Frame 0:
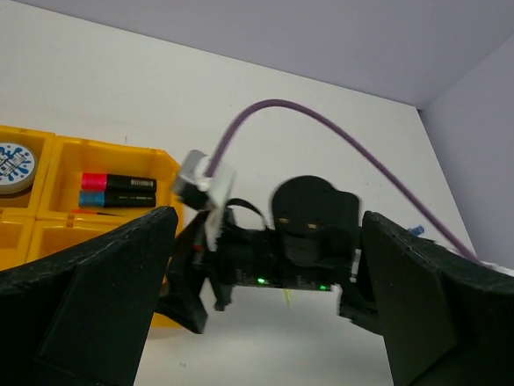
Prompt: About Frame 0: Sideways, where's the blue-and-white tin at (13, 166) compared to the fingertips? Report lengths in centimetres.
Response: Just about 31.9 centimetres left.

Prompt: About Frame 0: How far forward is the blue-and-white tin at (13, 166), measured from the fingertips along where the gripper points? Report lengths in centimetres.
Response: Something like 18.8 centimetres.

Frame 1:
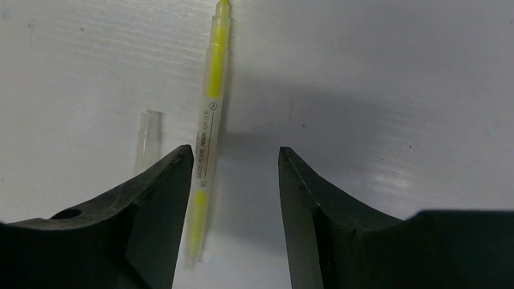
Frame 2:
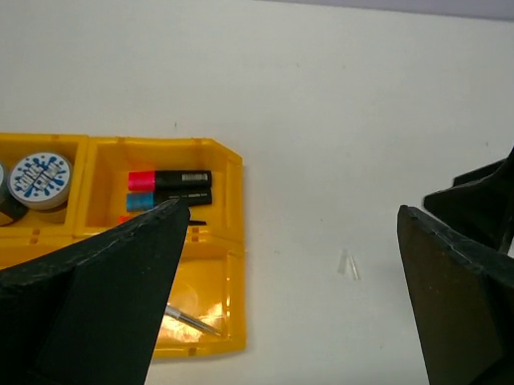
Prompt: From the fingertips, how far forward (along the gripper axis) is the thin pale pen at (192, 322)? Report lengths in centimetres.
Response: Looks like 6.5 centimetres.

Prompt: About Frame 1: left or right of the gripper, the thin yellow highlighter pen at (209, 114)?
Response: Left for the thin yellow highlighter pen at (209, 114).

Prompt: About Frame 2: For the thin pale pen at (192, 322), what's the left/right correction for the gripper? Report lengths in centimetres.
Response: Should be 12.7 centimetres left.

